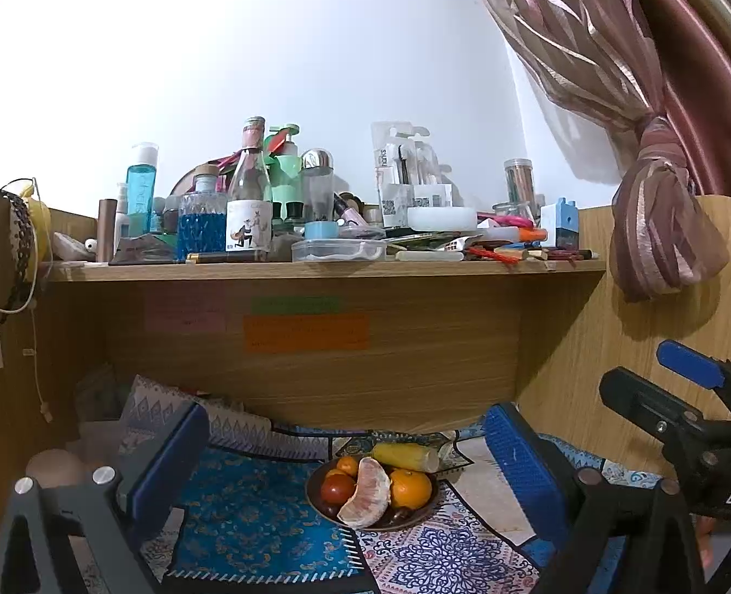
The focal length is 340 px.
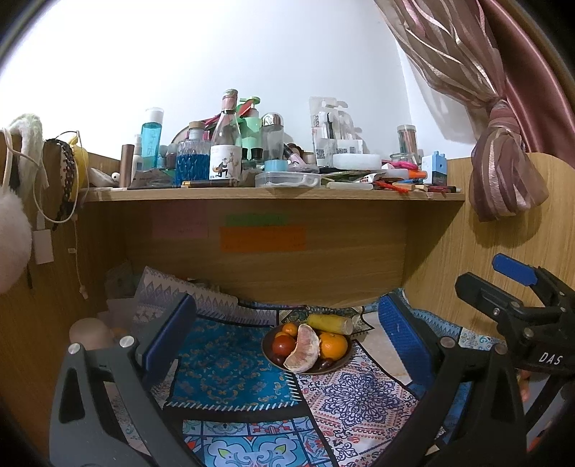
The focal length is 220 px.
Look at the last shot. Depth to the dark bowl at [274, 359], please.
It's 38.0 cm away.

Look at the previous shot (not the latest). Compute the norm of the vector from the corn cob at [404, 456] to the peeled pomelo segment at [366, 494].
I get 7.6 cm.

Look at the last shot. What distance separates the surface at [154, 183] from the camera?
It's about 29.7 cm away.

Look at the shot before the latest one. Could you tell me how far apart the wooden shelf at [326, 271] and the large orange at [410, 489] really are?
About 30.2 cm.

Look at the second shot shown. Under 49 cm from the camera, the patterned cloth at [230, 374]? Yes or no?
yes

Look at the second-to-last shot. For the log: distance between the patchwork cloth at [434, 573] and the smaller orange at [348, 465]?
My estimate is 23.0 cm.

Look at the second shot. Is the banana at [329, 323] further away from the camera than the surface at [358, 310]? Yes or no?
no

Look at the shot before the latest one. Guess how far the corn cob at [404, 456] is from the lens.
It's about 41.8 cm away.

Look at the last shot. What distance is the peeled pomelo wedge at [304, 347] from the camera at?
Estimated at 37.5 cm.

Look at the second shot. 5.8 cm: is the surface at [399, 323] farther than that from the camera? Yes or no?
yes

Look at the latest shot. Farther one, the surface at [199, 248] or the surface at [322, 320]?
The surface at [199, 248] lies farther out.

